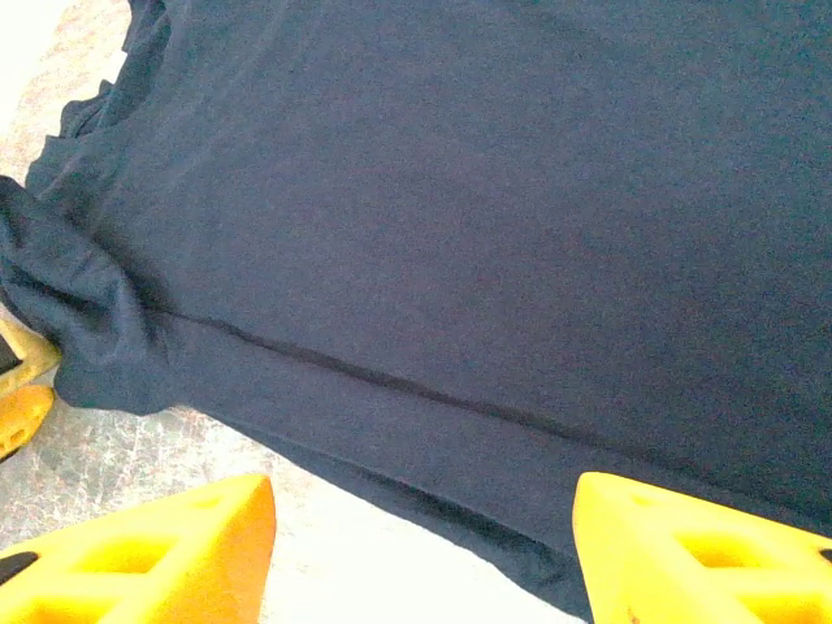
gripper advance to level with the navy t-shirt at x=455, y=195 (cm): 15.9
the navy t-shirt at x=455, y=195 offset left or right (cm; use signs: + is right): +1.5
